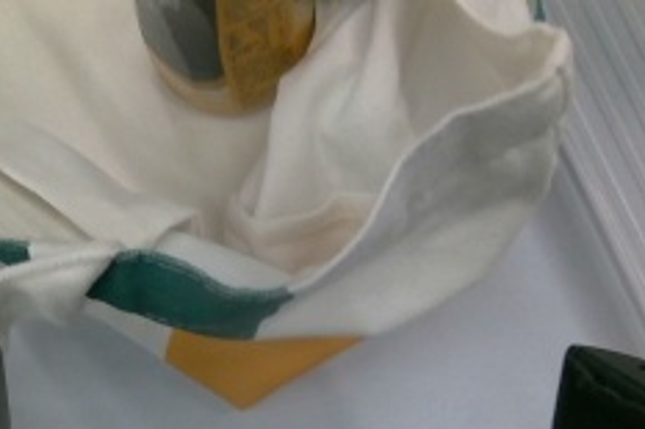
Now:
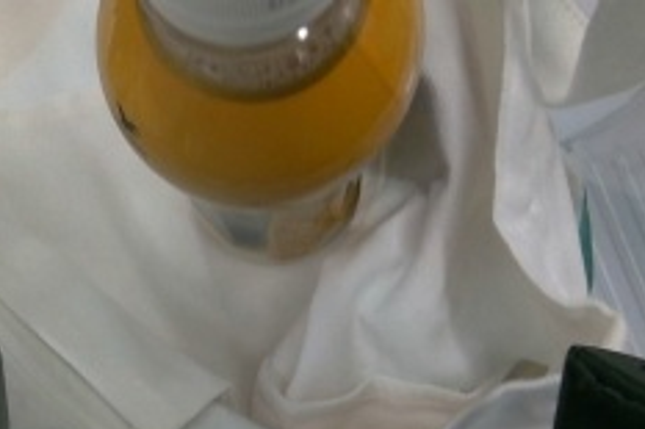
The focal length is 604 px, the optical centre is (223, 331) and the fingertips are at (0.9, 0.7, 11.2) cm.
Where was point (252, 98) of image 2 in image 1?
out of view
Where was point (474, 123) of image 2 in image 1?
out of view
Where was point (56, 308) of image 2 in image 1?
[18, 152]
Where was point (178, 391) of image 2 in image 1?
[143, 213]
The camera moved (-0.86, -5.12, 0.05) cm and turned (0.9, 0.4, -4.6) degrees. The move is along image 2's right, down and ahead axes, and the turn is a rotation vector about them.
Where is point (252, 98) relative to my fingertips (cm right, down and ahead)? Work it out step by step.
Same point in image 1: out of view, so can't triangulate
Depth ≈ 11.2 cm
Right of the camera = (x - centre x) * depth / focal length = (252 - 223) * 11.2 / 604 = 0.5 cm
Down from the camera = (y - centre y) * depth / focal length = (98 - 331) * 11.2 / 604 = -4.3 cm
From the fingertips = (right, down, depth) - fingertips = (0.5, -4.3, 11.2) - (0.9, 0.7, 11.2) = (-0.4, -5.0, 0.0) cm
Between the fingers? no
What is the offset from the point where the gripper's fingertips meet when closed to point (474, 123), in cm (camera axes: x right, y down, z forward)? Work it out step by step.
Same point in image 1: out of view, so can't triangulate
Depth ≈ 15.3 cm
Right of the camera = (x - centre x) * depth / focal length = (474 - 223) * 15.3 / 604 = 6.4 cm
Down from the camera = (y - centre y) * depth / focal length = (123 - 331) * 15.3 / 604 = -5.3 cm
From the fingertips = (right, down, depth) - fingertips = (6.4, -5.3, 15.3) - (0.9, 0.7, 11.2) = (5.5, -6.0, 4.1) cm
Between the fingers? no
